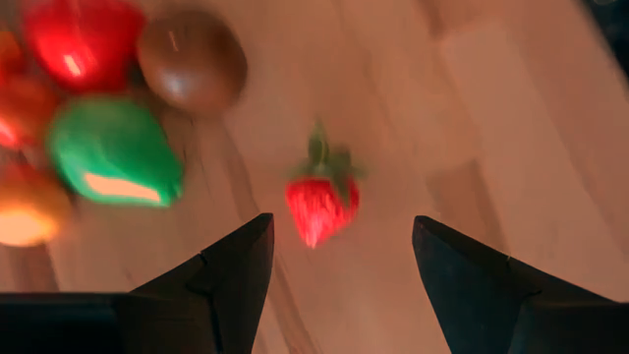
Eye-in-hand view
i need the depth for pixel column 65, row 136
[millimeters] In camera coordinates, pixel column 65, row 136 has a depth of 135 mm.
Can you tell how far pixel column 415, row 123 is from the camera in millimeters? Pixel column 415, row 123 is at a depth of 168 mm.
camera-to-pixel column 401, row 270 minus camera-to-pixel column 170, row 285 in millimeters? The distance from the camera to pixel column 401, row 270 exceeds that to pixel column 170, row 285 by 95 mm.
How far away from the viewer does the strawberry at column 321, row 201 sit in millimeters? From where the picture was taken, the strawberry at column 321, row 201 is about 131 mm away.
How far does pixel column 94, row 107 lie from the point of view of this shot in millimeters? Seen from the camera, pixel column 94, row 107 lies at a depth of 142 mm.
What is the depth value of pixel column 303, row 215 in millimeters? The estimated depth of pixel column 303, row 215 from the camera is 135 mm.
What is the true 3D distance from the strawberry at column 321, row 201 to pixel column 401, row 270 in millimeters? The distance from the strawberry at column 321, row 201 to pixel column 401, row 270 is 59 mm.
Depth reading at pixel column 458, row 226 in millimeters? Along the camera's viewing axis, pixel column 458, row 226 is 161 mm out.
